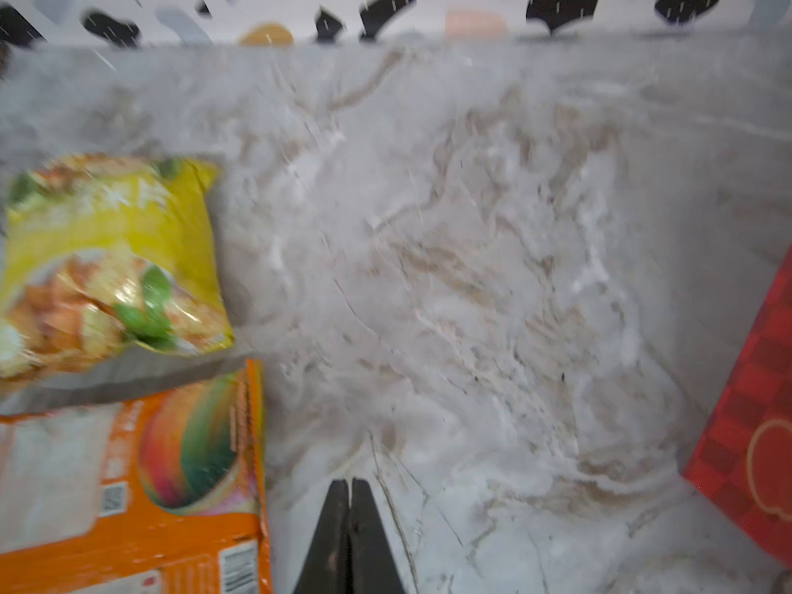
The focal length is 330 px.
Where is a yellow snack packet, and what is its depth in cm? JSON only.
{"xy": [110, 275], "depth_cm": 16.5}
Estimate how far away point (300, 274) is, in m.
0.21
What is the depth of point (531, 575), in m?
0.16
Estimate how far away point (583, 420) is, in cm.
17.8
